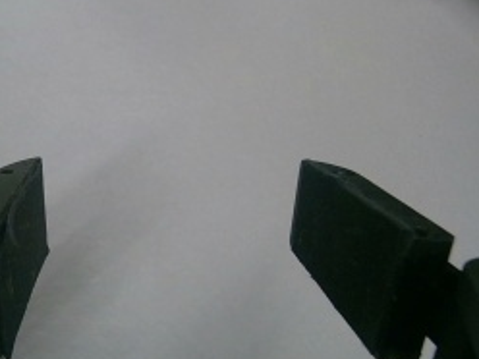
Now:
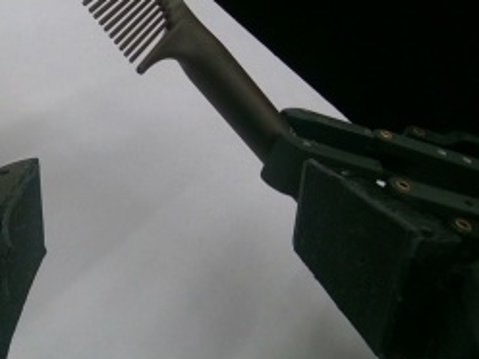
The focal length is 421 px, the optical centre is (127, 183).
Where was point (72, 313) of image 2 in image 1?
out of view
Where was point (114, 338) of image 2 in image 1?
[274, 2]
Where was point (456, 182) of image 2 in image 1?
out of view
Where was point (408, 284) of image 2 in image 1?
on the gripper
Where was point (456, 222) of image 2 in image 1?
moved
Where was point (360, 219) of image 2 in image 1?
on the gripper
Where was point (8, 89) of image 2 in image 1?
out of view
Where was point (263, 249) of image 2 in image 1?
out of view
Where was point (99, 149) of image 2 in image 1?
out of view
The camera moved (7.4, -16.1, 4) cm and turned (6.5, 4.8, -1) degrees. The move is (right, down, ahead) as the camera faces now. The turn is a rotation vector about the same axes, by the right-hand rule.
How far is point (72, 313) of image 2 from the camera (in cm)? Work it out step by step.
Same point in image 1: out of view, so can't triangulate
Depth: about 22.3 cm
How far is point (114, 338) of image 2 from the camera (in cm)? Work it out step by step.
Same point in image 1: (274, 2)
Lens distortion: small
With the camera's turn undone = (274, 2) rotated by (-6.5, -4.8, 1) degrees = (233, 62)
Shift in y = 62 - 338 = -276 px
Pixels from centre = 62 - 183 = -121 px
Depth = (focal length * move down - pixels from centre * move ahead) / shift = (421 * (-16.1) - (-121) * 4) / (-276) = (-6778.1 - (-484)) / (-276) = -6294.1 / (-276) = 22.8 cm
